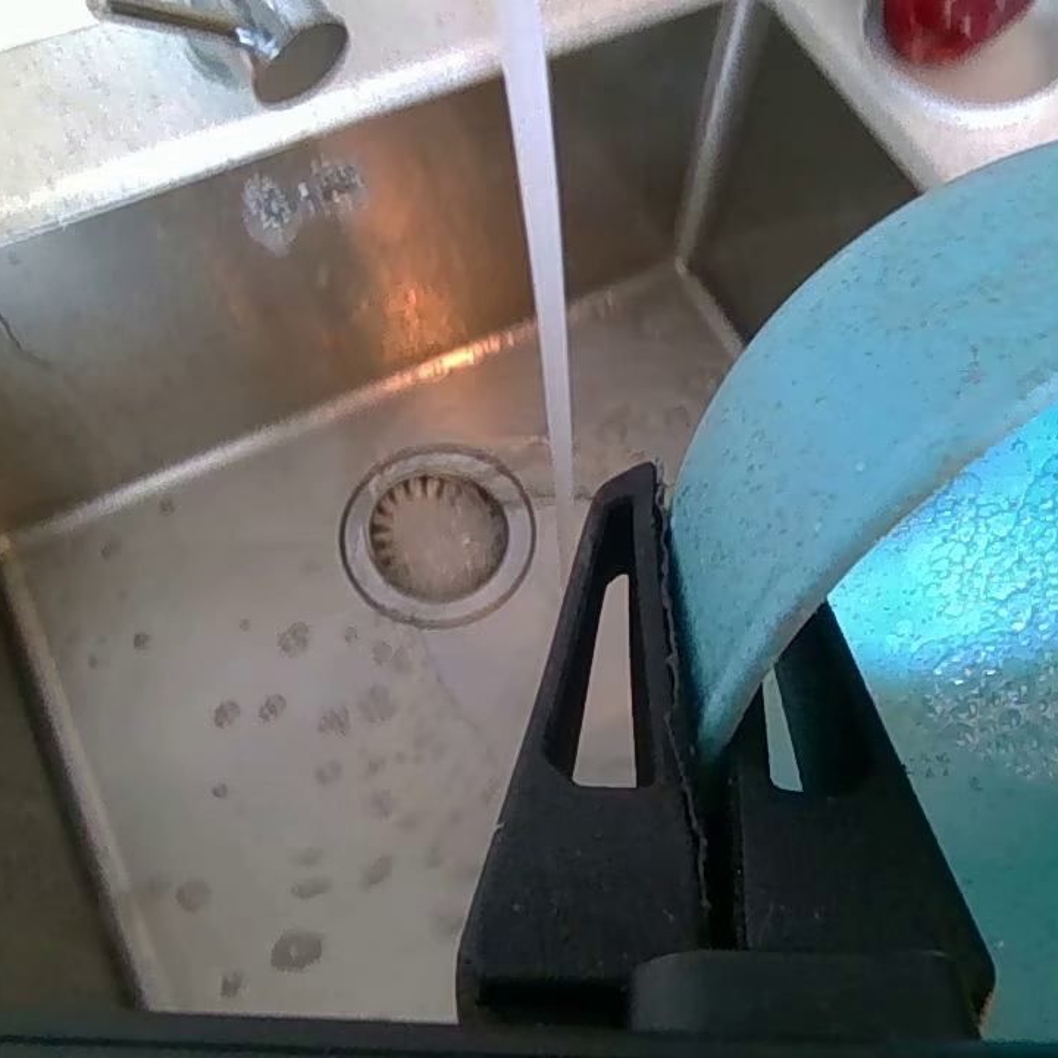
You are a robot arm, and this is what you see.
**Question:** I'd like to know the width of the round drain at pixel (x=440, y=516).
1. 0.177 m 2. 0.077 m 3. 0.270 m 4. 0.117 m
**Answer:** 4.

**Question:** Depth reading at the round drain at pixel (x=440, y=516)?
1. 0.297 m 2. 0.584 m
**Answer:** 2.

